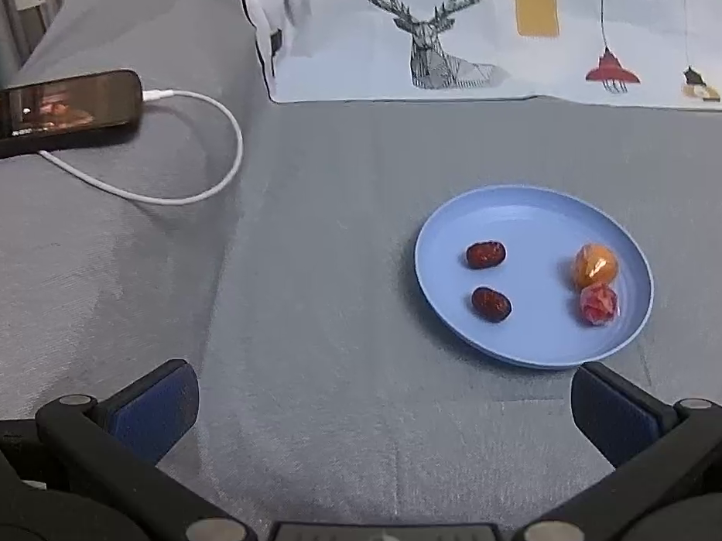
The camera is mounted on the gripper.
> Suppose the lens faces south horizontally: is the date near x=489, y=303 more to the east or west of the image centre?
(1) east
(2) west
2
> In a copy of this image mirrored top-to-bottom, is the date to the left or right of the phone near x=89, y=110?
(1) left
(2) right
2
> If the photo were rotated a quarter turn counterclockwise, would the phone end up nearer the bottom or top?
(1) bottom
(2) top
1
